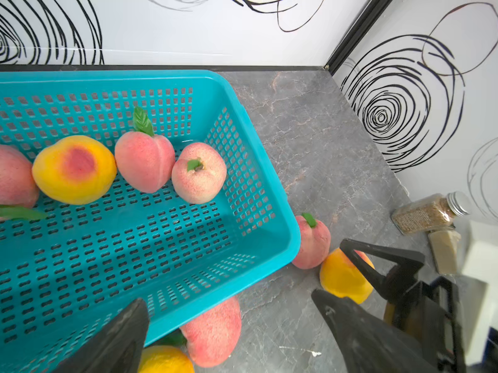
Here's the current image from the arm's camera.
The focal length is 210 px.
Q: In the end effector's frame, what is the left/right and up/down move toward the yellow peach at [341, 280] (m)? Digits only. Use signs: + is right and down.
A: 0.145, 0.157
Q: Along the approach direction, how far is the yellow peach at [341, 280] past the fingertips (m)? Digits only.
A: 0.149
